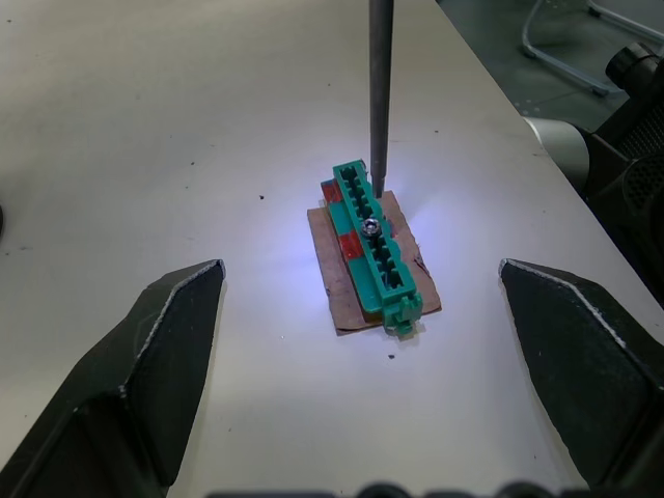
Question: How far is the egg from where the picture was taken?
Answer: I can't see the egg here.

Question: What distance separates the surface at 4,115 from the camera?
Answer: Estimated at 17.4 cm.

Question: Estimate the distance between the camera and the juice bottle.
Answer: The camera can't see the juice bottle from here.

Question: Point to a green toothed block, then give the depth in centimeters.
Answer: 370,245, 10.8 cm

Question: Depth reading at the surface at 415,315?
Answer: Roughly 10.1 cm.

